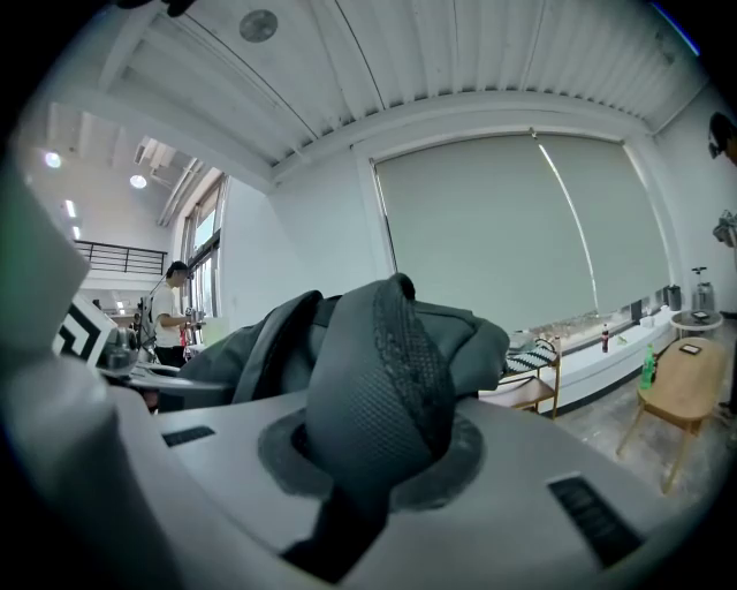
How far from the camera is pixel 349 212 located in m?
1.386

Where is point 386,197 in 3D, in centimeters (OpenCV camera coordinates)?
(11.7, -89.3, 147.4)

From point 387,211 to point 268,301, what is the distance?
1490 mm

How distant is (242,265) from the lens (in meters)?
1.859

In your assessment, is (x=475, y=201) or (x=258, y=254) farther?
(x=258, y=254)

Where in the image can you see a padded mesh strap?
[387,387]

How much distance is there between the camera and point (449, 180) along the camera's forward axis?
1289 millimetres

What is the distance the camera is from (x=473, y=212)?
1234mm

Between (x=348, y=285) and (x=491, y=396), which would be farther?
(x=348, y=285)

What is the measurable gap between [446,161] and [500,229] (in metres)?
0.788

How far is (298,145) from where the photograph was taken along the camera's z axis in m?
1.408

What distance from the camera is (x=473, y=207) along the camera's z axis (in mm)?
1233

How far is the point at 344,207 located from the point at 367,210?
225 millimetres

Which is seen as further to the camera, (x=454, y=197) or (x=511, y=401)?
(x=454, y=197)

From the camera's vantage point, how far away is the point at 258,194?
1811mm

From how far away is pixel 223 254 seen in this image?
2.053 metres

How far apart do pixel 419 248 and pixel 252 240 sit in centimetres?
190.7

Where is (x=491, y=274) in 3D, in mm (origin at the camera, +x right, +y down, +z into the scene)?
(914, -154, 1197)
